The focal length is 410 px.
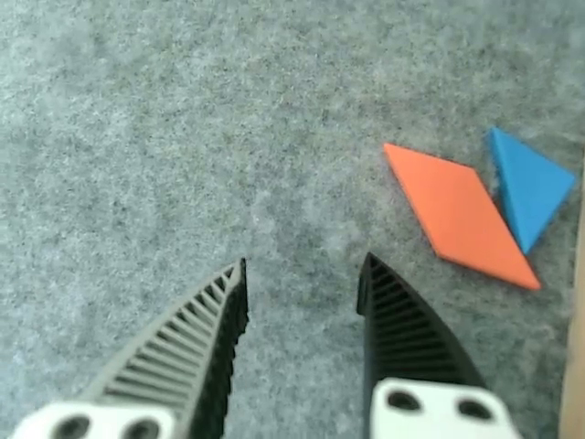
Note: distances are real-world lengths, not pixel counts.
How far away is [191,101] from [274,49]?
0.146 ft

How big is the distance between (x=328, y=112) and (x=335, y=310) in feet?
0.28

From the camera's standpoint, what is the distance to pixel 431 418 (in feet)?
0.23

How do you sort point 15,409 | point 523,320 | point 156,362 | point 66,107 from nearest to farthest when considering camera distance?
point 156,362
point 523,320
point 15,409
point 66,107

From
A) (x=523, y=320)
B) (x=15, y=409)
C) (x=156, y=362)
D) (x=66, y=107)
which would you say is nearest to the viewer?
(x=156, y=362)

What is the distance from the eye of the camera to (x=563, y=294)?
152 mm

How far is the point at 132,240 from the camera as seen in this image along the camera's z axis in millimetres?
180

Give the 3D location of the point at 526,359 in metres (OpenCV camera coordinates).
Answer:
(0.085, 0.050, 0.149)

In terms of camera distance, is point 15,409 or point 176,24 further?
point 176,24

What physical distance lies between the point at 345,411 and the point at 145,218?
0.11m

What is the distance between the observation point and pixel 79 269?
0.593ft

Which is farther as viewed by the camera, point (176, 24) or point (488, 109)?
point (176, 24)

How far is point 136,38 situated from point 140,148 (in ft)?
0.18

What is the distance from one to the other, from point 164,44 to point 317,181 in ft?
0.33

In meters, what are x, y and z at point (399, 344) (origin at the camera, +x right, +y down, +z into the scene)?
(0.024, 0.028, 0.093)

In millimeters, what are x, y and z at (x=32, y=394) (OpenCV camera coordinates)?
(-109, 72, 173)

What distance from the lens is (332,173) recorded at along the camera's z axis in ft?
0.57

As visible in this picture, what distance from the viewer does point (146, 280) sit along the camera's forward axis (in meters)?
0.17

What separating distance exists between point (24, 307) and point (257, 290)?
104mm

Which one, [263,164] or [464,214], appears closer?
[464,214]

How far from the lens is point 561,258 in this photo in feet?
0.51

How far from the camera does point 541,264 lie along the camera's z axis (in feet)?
0.51

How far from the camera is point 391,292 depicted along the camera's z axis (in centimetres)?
11.3
